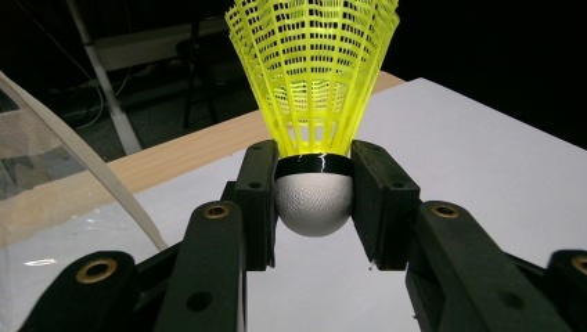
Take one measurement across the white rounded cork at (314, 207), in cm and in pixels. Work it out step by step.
Physical size: about 1.9 cm
Edges: (314, 173), (314, 235)
Size in pixels = 235 - 173 = 62 px
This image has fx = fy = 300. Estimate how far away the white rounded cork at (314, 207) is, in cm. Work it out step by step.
Distance from the camera = focal length * physical size / size in pixels = 300 * 1.9 / 62 = 9.2 cm
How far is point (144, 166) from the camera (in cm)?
39.0
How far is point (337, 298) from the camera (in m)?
0.250
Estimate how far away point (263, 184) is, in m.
0.078
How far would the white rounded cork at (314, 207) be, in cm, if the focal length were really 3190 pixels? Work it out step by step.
Distance from the camera = focal length * physical size / size in pixels = 3190 * 1.9 / 62 = 97.8 cm
